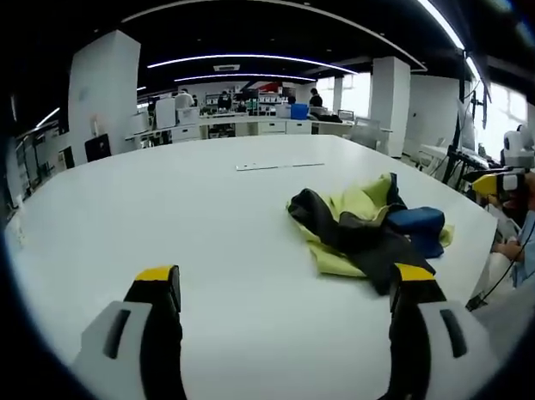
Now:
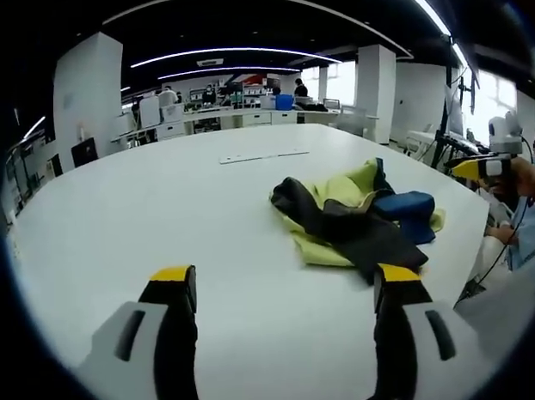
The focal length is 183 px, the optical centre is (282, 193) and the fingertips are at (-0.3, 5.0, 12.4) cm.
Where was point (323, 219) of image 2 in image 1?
[339, 231]
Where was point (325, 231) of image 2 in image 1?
[340, 242]
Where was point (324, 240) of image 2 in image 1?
[339, 251]
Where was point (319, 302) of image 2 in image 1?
[332, 309]
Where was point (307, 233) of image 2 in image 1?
[323, 243]
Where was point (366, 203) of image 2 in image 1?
[380, 217]
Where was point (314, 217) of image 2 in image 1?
[330, 228]
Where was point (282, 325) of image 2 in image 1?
[295, 330]
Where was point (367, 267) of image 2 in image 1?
[379, 277]
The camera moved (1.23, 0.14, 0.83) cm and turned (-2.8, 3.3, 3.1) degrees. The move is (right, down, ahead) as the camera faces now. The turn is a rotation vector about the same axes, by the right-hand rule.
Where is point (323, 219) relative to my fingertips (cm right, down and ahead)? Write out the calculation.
In image 1: (339, 231)
Lens distortion: small
With the camera's turn undone = (339, 231) rotated by (2.8, -3.3, -3.1) degrees = (329, 218)
Disparity in x = 329 − 323 = 6 px, too small to triangulate
Depth by eye ≈ 24.1 cm
Right of the camera ≈ 5.5 cm
Down from the camera ≈ 3.6 cm
Offset = (right, down, depth) − fingertips = (5.5, 3.6, 24.1) − (-0.3, 5.0, 12.4) = (5.8, -1.4, 11.7) cm
If I closed now, would that point be between the fingertips? no
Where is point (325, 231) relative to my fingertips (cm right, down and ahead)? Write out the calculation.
In image 1: (340, 242)
Lens distortion: small
With the camera's turn undone = (340, 242) rotated by (2.8, -3.3, -3.1) degrees = (330, 229)
Disparity in x = 330 − 325 = 5 px, too small to triangulate
Depth by eye ≈ 23.8 cm
Right of the camera ≈ 5.8 cm
Down from the camera ≈ 5.2 cm
Offset = (right, down, depth) − fingertips = (5.8, 5.2, 23.8) − (-0.3, 5.0, 12.4) = (6.1, 0.2, 11.4) cm
If I closed now, would that point be between the fingertips? no
